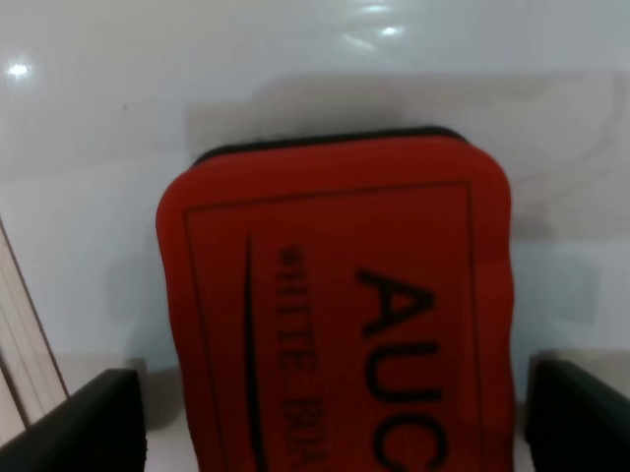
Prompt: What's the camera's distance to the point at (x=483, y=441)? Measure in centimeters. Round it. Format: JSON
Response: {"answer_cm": 10}

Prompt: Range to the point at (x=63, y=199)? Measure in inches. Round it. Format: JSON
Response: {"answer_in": 4}

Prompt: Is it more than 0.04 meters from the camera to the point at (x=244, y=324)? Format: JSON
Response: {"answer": true}

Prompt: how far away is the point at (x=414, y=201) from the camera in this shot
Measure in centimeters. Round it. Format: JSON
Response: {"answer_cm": 9}

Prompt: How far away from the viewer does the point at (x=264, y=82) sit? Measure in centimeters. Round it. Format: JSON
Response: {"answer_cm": 11}

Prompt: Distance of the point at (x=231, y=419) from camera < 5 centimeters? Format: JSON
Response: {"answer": false}

